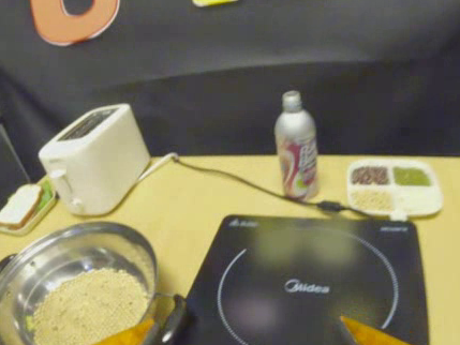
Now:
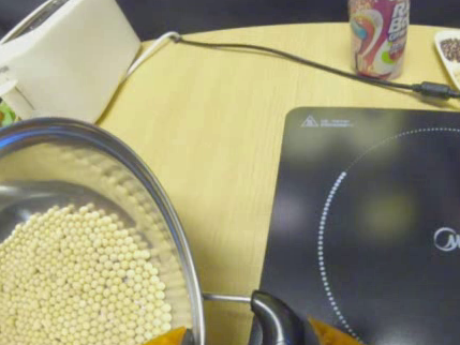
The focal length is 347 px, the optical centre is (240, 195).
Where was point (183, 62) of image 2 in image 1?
[176, 179]
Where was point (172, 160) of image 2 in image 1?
[154, 240]
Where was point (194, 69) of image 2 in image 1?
[182, 185]
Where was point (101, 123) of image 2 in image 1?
[115, 213]
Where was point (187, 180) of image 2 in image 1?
[160, 253]
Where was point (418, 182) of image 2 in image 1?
[286, 257]
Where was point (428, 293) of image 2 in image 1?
[275, 313]
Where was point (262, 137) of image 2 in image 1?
[212, 232]
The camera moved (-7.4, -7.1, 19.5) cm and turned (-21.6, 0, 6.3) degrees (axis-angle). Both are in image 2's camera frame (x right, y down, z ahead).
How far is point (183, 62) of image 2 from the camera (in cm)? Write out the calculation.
Same point in image 1: (176, 179)
Lens distortion: too large to triangulate
Depth by eye ≈ 47.8 cm
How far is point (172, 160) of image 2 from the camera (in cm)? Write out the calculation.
Same point in image 1: (154, 240)
Lens distortion: too large to triangulate
Depth by eye ≈ 37.0 cm
